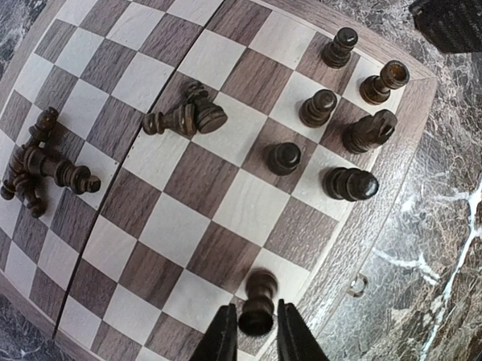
[request] Is the tiny dark brown chessman at pixel (394,75) on the left or right of the gripper as seen in the photo?
[reply] right
[request] Is the small pawn at pixel (352,184) on the left or right of the gripper as seen in the photo?
[reply] right
[request] If we only count the gripper's forward direction, how far is the small pawn at pixel (352,184) from the fingertips?
[reply] 3.1 cm
[request] fingertips to the tiny dark brown chessman at pixel (394,75), forward component along the gripper's pointing direction only?
[reply] 6.2 cm
[request] I'd like to know the vertical offset, gripper frame, from my fingers' line to the tiny dark brown chessman at pixel (394,75).
[reply] 8.1 cm up
